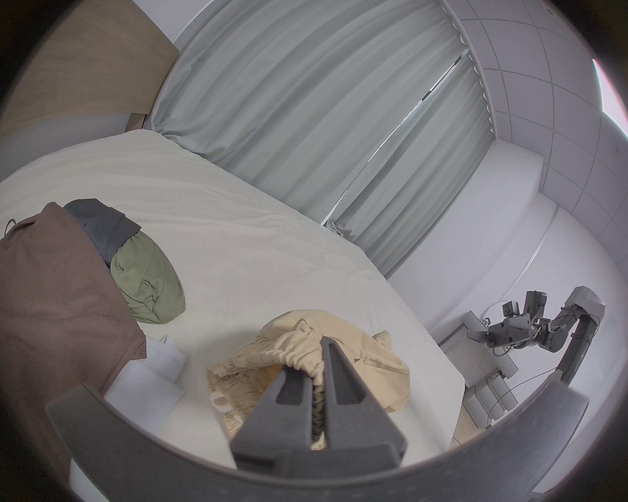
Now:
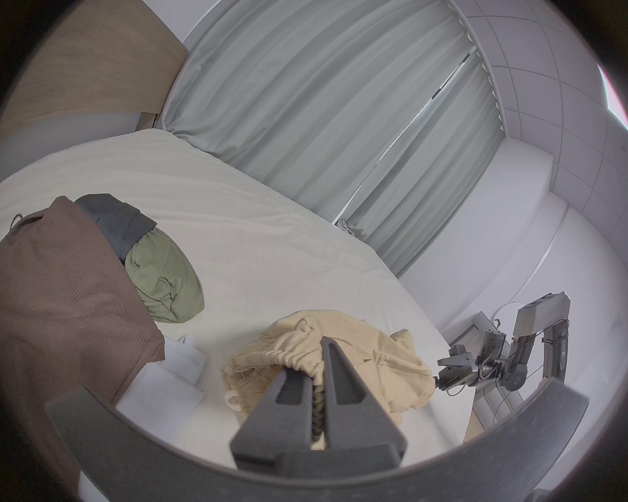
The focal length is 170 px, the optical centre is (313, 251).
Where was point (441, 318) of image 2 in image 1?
[430, 317]
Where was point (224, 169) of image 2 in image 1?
[212, 170]
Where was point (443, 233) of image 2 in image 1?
[432, 234]
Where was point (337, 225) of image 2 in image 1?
[325, 225]
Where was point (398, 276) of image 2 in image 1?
[387, 276]
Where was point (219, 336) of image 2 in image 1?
[199, 336]
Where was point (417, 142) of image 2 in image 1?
[406, 144]
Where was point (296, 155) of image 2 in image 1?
[284, 156]
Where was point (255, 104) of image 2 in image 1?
[244, 105]
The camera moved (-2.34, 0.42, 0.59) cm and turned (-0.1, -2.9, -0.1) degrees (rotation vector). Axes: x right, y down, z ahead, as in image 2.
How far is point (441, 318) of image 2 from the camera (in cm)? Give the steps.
Same point in image 1: (430, 317)
Lens distortion: too large to triangulate
Depth by eye ≈ 165.8 cm
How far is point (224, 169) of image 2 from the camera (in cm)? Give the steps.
Same point in image 1: (212, 170)
Lens distortion: too large to triangulate
Depth by eye ≈ 77.0 cm
